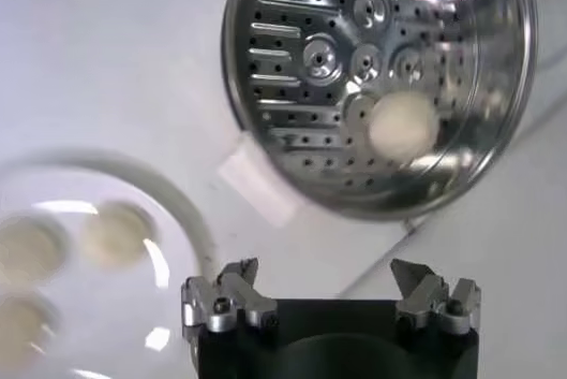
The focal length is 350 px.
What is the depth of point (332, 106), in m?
0.367
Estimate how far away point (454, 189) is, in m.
0.336
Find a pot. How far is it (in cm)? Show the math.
Position in the image: (285, 47)
Edge pixels: (230, 102), (525, 102)
Size in pixels = 525 - 230 = 295 px
Real size ~ 28.5 cm
Depth = focal length * real size / size in pixels = 350 * 28.5 / 295 = 33.8 cm
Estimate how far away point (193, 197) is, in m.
0.482
